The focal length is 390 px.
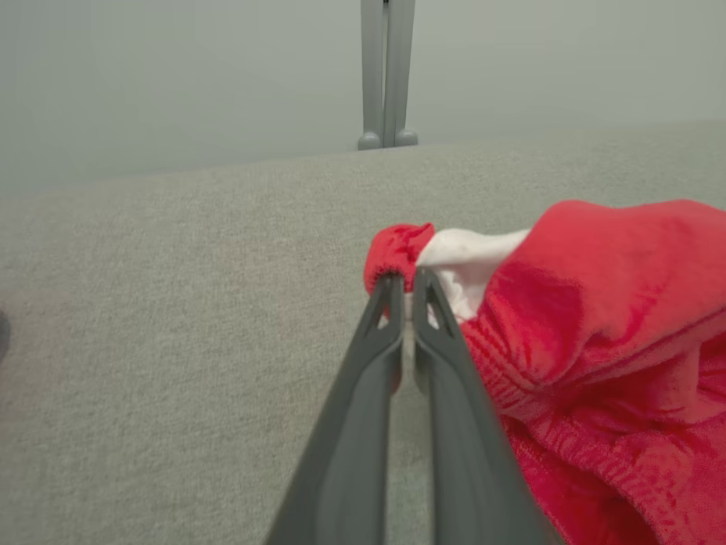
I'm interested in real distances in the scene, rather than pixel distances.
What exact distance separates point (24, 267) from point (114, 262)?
5.7 centimetres

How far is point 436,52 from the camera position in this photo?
0.570 metres

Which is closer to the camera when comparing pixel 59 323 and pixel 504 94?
pixel 59 323

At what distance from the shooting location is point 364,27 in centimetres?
52.8

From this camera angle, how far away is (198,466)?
16.6 centimetres

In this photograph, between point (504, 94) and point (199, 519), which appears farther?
point (504, 94)

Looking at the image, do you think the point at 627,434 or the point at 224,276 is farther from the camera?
the point at 224,276

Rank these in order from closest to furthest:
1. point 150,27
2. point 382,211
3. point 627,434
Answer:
point 627,434
point 382,211
point 150,27

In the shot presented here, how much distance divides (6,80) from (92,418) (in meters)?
0.548

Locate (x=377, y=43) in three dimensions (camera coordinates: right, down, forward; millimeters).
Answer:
(21, -336, 546)

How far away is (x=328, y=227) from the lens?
0.883 ft

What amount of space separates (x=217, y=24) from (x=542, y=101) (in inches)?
21.33

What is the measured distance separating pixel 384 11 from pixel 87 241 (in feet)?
1.572

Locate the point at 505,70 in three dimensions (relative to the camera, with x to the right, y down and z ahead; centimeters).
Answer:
(23.8, -33.8, 60.8)

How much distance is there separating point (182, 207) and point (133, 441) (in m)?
0.175

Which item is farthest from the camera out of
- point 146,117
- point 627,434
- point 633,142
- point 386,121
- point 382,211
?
point 386,121

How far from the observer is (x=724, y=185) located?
1.030ft

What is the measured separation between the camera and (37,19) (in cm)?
45.3

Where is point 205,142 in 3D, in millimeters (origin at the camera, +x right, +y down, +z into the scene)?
(-241, -200, 600)

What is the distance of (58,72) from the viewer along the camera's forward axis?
497mm

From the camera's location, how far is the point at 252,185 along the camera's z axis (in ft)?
1.045

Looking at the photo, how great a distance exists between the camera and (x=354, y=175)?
0.326m

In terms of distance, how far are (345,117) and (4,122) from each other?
46.5 centimetres
